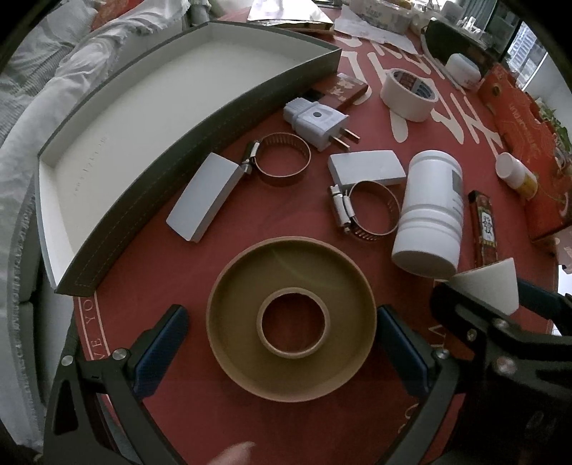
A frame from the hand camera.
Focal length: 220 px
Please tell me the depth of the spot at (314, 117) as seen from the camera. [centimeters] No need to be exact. Estimated at 11 centimeters.
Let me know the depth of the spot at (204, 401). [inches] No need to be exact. Maybe 3 inches.
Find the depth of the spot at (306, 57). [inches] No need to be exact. Roughly 6 inches from the viewpoint.
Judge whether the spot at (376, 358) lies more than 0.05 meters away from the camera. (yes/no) yes
